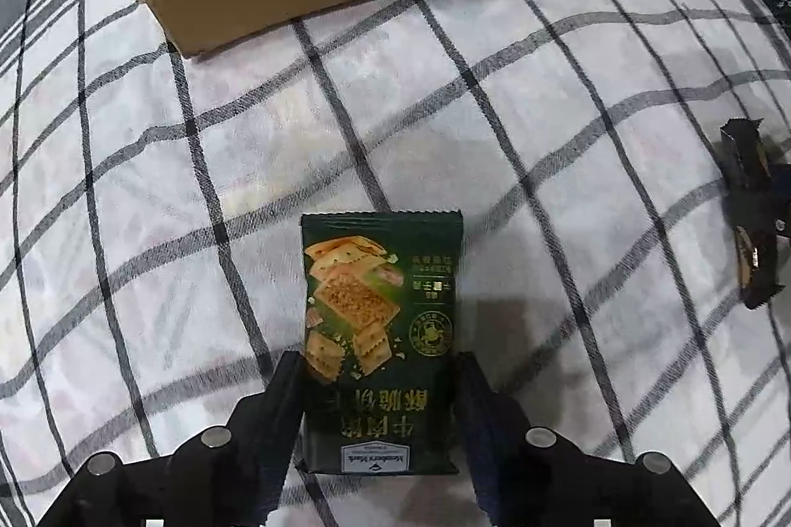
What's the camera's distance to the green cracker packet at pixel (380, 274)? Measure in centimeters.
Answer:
about 11.9 centimeters
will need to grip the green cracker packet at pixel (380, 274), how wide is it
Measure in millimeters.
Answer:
about 43 millimeters
